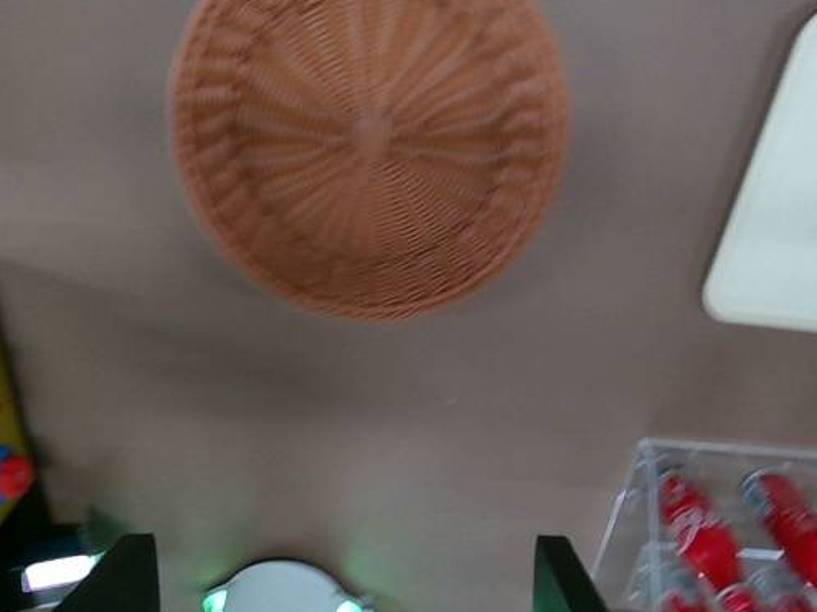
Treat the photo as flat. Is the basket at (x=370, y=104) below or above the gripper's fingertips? above
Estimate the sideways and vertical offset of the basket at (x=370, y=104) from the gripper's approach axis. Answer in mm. left 8 and up 179
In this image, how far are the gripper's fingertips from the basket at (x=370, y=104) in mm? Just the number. 419
